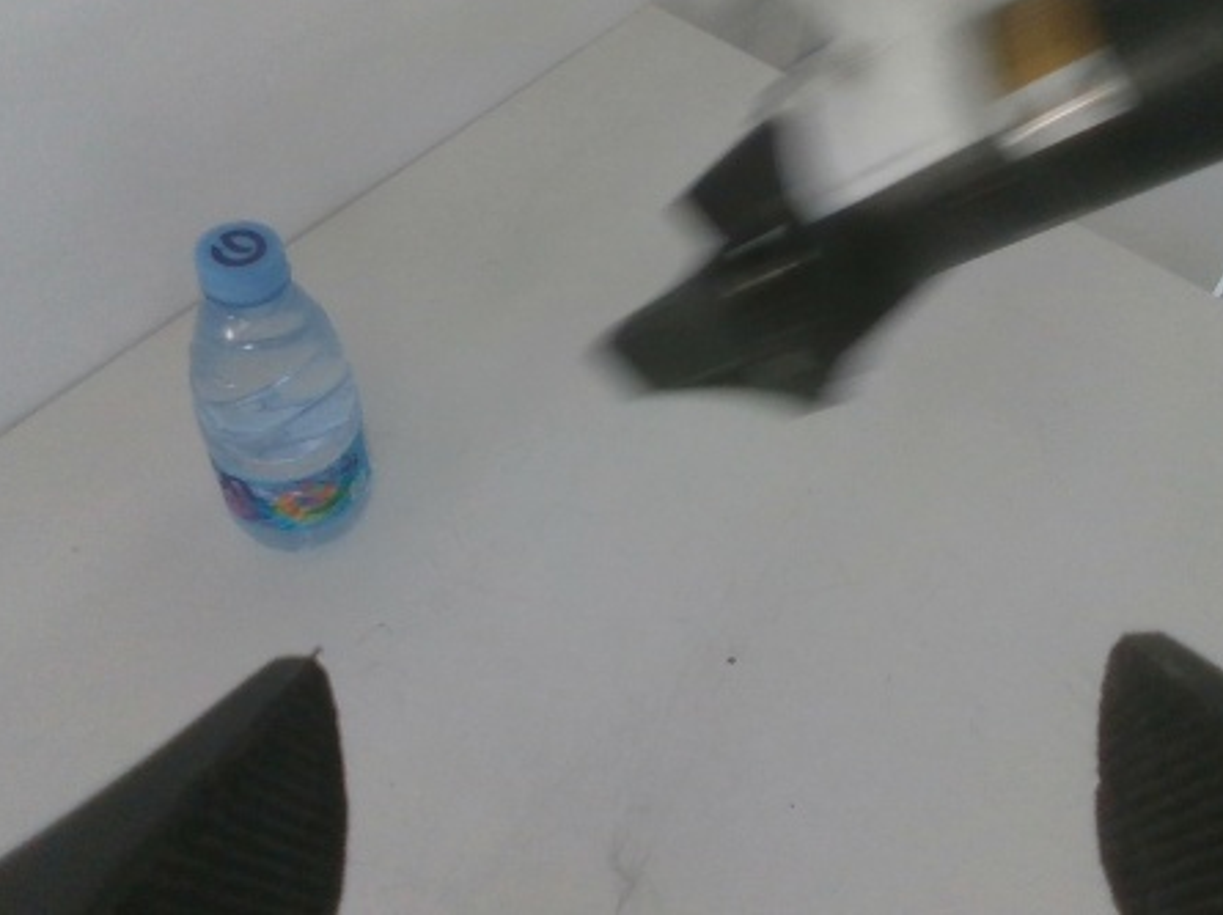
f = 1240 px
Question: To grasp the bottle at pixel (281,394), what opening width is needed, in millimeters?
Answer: 59 millimeters.

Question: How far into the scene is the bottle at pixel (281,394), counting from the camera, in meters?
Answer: 0.489 meters.

